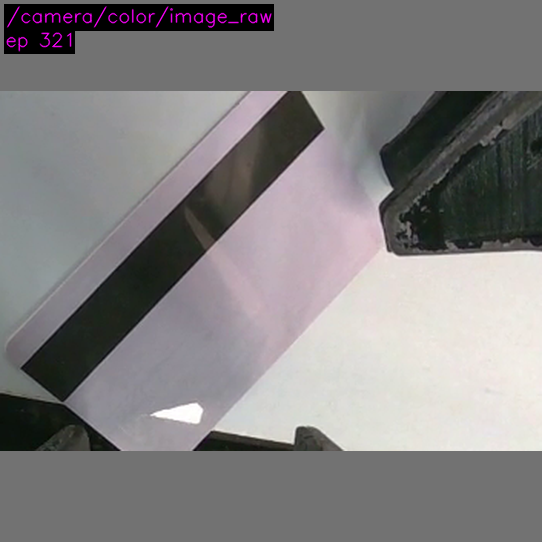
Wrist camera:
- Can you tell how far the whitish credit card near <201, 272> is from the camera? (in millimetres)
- 149 mm.
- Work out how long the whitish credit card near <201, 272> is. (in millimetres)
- 87 mm.
